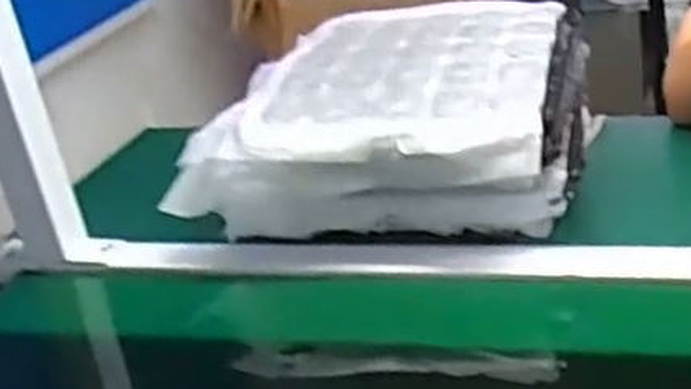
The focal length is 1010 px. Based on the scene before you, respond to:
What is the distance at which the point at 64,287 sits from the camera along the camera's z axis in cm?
90.1

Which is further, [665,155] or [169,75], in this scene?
[169,75]

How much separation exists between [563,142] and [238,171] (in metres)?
0.255

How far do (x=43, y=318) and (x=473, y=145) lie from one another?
42.1 cm

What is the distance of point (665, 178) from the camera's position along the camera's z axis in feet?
2.946

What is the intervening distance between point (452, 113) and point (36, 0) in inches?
42.33

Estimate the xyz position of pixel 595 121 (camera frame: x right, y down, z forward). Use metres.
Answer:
(0.252, -0.074, 1.000)

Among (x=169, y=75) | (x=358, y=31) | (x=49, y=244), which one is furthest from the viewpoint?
(x=169, y=75)

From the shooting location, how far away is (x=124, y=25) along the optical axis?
1.935 m

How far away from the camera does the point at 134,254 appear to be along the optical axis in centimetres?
90.2

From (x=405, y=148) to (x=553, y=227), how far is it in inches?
5.77

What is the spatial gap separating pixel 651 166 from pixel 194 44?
4.749 feet

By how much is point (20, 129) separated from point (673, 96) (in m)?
0.586

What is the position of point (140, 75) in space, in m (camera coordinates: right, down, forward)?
(-0.388, -0.226, 1.979)

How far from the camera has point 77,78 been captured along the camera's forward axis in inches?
71.61

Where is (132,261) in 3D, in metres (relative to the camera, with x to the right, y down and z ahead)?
(-0.183, 0.058, 0.890)

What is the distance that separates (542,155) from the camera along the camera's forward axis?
747 mm

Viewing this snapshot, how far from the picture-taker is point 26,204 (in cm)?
86.0

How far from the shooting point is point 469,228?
81.1 centimetres

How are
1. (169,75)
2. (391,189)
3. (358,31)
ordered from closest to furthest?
(391,189) < (358,31) < (169,75)

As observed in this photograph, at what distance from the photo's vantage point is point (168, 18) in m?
2.068

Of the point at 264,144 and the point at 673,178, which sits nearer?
the point at 264,144

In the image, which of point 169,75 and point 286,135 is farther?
point 169,75
